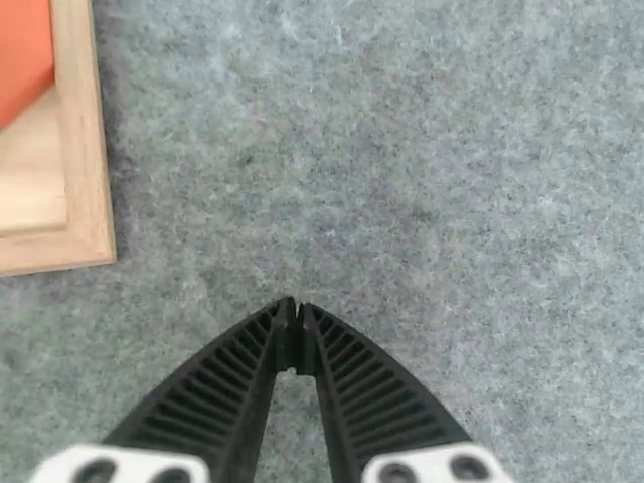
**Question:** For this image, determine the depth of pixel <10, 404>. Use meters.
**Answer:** Pixel <10, 404> sits about 0.123 meters away.

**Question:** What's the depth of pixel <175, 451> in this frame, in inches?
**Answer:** Estimated at 3.1 inches.

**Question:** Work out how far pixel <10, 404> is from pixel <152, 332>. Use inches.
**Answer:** Approximately 1.6 inches.

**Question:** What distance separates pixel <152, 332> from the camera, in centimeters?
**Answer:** Pixel <152, 332> sits about 13.4 centimeters away.

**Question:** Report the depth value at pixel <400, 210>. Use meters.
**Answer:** Pixel <400, 210> sits about 0.161 meters away.

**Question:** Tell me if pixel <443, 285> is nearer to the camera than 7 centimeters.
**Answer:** No.

